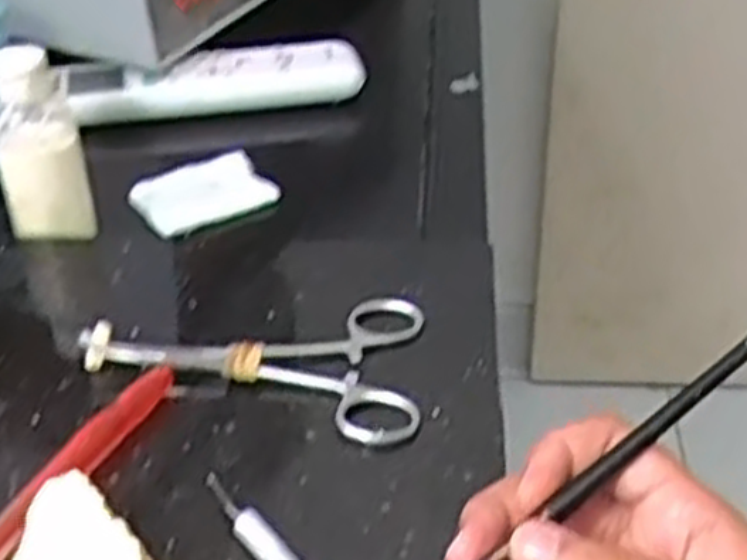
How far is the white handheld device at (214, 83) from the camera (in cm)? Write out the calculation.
Endpoints: (66, 95), (365, 68)
Actual size ≈ 16.7 cm
Size in pixels = √((365 - 66)² + (95 - 68)²) = 300 px
Focal length ≈ 1080 px
Depth = focal length × actual size / size in pixels = 1080 × 16.7 / 300 = 60.1 cm
